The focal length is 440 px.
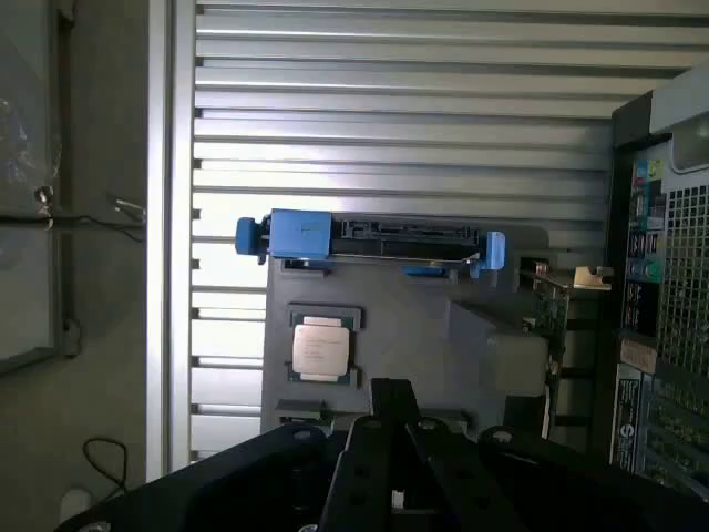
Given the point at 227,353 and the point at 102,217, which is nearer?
the point at 227,353

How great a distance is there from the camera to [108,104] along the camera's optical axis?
120.2cm

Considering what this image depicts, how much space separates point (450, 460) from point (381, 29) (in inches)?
13.49

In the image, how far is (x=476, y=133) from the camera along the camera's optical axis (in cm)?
34.4

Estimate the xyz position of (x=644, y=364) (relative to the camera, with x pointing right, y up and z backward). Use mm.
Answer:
(199, -64, -296)

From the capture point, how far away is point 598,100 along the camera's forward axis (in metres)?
0.339

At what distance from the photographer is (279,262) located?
1.125 feet

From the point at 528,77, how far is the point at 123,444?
4.560ft

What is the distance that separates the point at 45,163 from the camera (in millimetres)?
1121

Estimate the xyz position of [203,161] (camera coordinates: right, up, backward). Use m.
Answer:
(-0.121, 0.089, -0.351)

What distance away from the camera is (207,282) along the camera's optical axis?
354 mm

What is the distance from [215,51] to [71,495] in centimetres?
144.1

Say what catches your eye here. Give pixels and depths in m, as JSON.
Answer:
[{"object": "processor chip", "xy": [321, 350], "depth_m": 0.330}, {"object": "holder", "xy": [444, 355], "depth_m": 0.342}]

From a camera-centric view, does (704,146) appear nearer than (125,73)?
Yes

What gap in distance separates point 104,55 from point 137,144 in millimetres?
265

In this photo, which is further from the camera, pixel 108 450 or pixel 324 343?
pixel 108 450

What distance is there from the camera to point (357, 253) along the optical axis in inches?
7.52

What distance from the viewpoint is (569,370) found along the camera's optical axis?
349 mm
